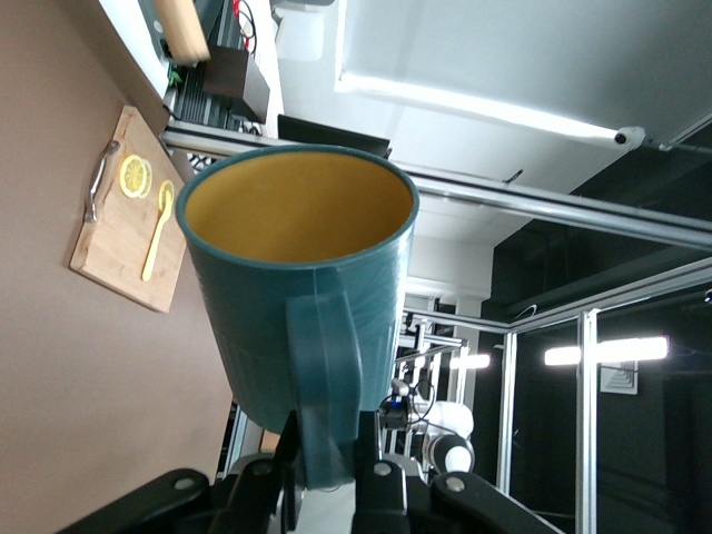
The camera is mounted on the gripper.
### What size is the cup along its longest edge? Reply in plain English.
0.109 metres, roughly.

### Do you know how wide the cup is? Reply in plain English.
It's about 0.063 metres across.

